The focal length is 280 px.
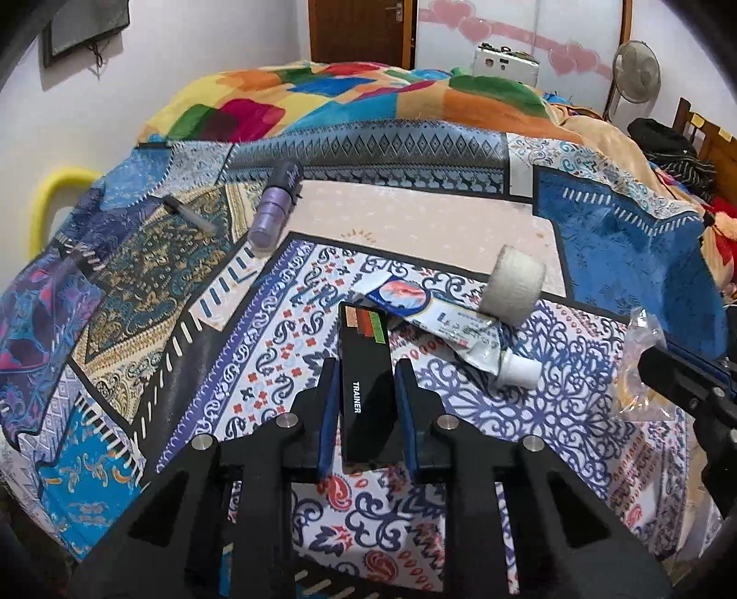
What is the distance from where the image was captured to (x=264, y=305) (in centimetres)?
14.3

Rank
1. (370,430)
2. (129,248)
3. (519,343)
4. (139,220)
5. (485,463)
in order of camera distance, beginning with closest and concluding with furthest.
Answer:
1. (485,463)
2. (370,430)
3. (519,343)
4. (129,248)
5. (139,220)

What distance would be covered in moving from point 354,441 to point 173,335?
11.2 cm

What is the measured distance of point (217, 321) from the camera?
13.6cm

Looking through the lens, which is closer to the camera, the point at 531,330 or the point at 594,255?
the point at 531,330

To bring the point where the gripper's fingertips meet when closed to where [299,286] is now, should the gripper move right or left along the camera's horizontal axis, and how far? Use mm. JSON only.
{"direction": "left", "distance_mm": 37}

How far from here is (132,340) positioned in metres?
0.128

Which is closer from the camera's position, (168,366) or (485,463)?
(485,463)

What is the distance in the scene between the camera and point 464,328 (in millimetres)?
122

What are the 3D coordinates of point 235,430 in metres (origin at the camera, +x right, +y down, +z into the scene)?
(-0.058, 0.057, 0.103)

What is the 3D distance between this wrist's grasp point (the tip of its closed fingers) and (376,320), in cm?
2.5

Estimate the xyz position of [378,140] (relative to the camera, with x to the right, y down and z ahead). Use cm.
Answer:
(1.1, -16.8, 27.0)

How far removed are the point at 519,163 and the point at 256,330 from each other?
0.278m

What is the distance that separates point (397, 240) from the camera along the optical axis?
169 mm

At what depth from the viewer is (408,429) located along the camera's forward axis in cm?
7.6

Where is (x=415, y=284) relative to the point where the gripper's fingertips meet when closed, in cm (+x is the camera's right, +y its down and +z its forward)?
(2.4, -4.2, 1.6)

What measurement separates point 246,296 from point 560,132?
367 millimetres

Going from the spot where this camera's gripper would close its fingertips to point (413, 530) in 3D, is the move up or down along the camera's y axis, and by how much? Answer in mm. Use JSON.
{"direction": "down", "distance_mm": 57}

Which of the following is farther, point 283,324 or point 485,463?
point 283,324

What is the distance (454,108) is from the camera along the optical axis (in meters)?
0.248

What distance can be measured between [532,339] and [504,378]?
0.108 feet

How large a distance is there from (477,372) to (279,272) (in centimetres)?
11.8

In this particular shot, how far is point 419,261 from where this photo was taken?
0.158 meters

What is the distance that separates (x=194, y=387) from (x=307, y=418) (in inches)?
2.85

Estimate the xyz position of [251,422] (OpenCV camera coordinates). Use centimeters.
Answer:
(-5.0, 5.3, 10.5)

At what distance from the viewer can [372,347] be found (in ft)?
0.395

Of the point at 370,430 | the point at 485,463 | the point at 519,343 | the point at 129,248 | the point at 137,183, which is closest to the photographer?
the point at 485,463
